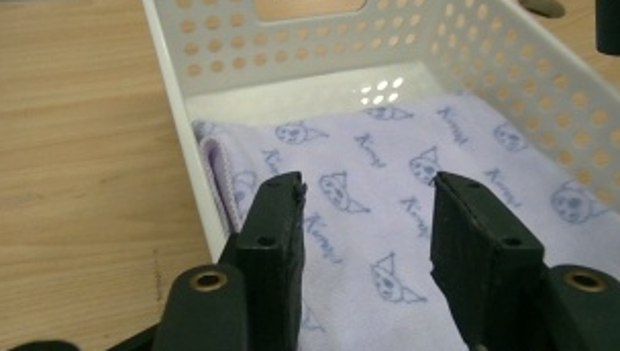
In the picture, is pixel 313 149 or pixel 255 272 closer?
pixel 255 272

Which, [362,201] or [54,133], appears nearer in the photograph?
[362,201]

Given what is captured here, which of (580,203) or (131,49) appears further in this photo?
(131,49)

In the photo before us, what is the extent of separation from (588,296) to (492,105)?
250 mm

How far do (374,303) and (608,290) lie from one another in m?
0.128

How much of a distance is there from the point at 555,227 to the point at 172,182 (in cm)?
21.1

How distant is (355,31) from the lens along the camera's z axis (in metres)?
0.315

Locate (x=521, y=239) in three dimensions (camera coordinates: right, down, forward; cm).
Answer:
(3.6, 1.1, 7.3)

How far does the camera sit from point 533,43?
253 mm

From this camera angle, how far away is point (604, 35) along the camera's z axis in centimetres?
16.8

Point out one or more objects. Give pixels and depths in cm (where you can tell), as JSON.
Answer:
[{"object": "white perforated basket", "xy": [198, 62], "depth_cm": 28.8}, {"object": "folded lilac cloth", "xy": [421, 235]}]

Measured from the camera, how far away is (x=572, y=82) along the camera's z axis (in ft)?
0.770

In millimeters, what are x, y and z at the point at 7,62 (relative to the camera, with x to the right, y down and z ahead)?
(-211, -79, 314)

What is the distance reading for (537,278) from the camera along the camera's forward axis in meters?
0.072

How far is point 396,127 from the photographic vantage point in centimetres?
26.3

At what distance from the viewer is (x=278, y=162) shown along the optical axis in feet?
0.757

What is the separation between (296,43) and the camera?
305 millimetres

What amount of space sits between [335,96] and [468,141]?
10.1 cm
